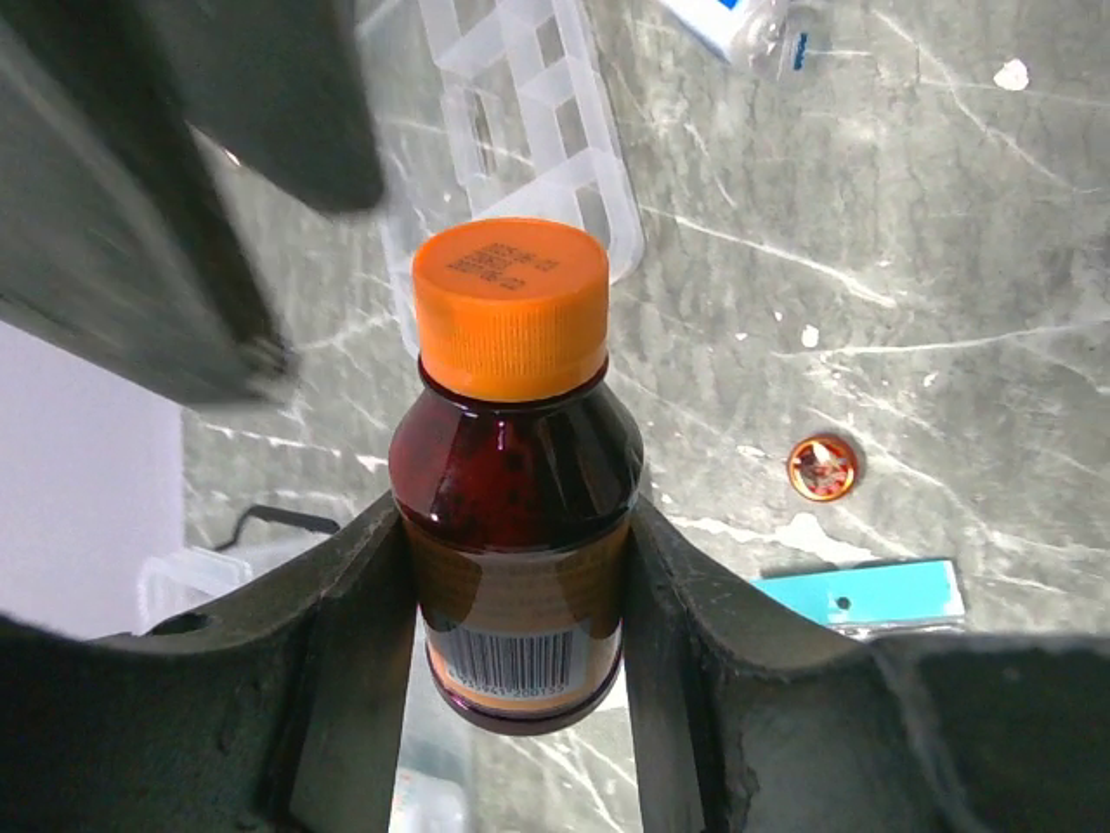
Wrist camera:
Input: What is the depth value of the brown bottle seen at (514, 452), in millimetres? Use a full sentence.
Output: From where the picture was taken, the brown bottle seen at (514, 452) is about 100 mm away.
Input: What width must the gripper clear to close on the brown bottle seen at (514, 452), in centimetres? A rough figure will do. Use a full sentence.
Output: The brown bottle seen at (514, 452) has a width of 4 cm.
